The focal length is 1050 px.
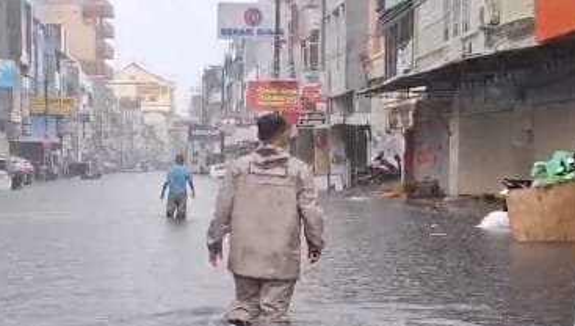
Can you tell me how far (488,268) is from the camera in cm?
1174

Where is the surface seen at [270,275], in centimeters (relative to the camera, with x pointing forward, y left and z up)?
(734, 12, -79)

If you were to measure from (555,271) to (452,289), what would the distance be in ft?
5.60

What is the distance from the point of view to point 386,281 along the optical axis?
35.3ft

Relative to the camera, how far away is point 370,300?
367 inches

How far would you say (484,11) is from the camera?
25.9m

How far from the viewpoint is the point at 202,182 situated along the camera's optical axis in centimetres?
6033

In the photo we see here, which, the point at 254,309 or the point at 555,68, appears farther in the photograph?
the point at 555,68

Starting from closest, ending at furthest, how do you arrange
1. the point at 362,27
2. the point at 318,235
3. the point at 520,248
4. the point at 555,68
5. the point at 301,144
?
the point at 318,235, the point at 520,248, the point at 555,68, the point at 362,27, the point at 301,144

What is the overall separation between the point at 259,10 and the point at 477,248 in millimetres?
45571

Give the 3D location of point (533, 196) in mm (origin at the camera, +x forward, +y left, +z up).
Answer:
(14689, -3369, -472)

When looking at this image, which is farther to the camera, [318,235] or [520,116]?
[520,116]

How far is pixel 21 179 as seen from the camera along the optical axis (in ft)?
154

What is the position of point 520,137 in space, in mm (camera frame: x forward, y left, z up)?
(25554, -5548, 601)

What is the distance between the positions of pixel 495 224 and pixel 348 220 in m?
4.11

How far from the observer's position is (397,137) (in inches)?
1550

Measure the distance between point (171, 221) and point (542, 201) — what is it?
8422 millimetres

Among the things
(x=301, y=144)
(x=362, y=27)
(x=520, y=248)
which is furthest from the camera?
(x=301, y=144)

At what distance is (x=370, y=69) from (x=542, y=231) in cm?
3081

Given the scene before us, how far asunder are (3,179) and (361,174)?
1425 cm

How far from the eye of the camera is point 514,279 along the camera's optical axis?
10.6 m

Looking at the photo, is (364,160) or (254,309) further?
(364,160)

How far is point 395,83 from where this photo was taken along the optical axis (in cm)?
2785
